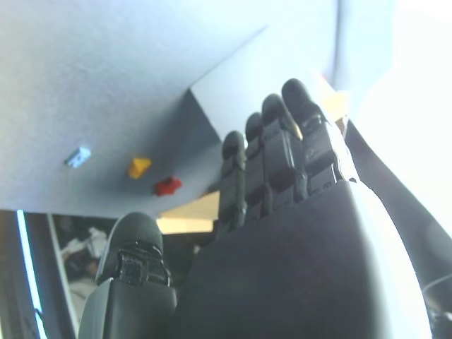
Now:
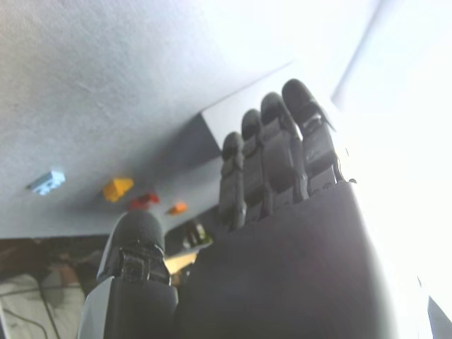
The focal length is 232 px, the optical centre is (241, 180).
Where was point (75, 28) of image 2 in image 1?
[64, 20]
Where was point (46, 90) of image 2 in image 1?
[56, 73]
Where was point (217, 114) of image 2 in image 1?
[202, 86]
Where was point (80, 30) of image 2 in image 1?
[68, 20]
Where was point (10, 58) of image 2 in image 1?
[27, 48]
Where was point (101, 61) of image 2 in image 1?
[90, 44]
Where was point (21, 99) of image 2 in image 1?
[41, 81]
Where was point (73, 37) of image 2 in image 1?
[64, 27]
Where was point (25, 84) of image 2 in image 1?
[41, 69]
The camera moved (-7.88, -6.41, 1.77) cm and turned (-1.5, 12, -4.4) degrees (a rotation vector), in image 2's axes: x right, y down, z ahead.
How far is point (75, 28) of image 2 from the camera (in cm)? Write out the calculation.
Match in image 1: (64, 20)
Lens distortion: too large to triangulate
Depth by eye ≈ 14.1 cm
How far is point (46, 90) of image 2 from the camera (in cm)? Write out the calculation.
Match in image 1: (56, 73)
Lens distortion: small
With the camera's turn undone = (56, 73) rotated by (1.5, -12, 4.4) degrees = (-33, 20)
Parallax in x = -33 - 46 = -79 px
Pixels from centre = -33 - 241 = -274 px
Depth = (focal length · move right - pixels from centre · move ahead) / parallax = (232 · (-7.88) - (-274) · 1.77) / (-79) = (-1828.16 - (-484.98)) / (-79) = -1343.18 / (-79) = 17.0 cm
